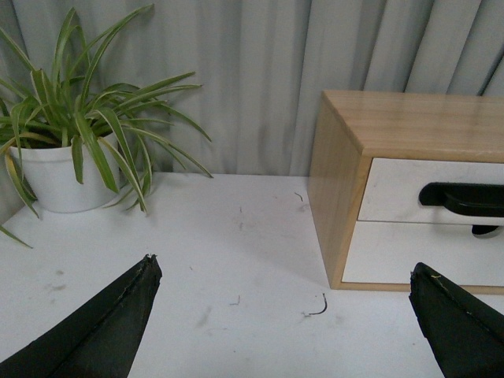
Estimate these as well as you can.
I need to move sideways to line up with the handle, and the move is 22 cm to the right.
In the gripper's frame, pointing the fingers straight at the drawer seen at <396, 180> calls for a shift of 15 cm to the right and 9 cm down.
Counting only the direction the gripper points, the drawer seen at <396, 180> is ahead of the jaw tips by 22 cm.
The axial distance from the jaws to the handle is 20 cm.
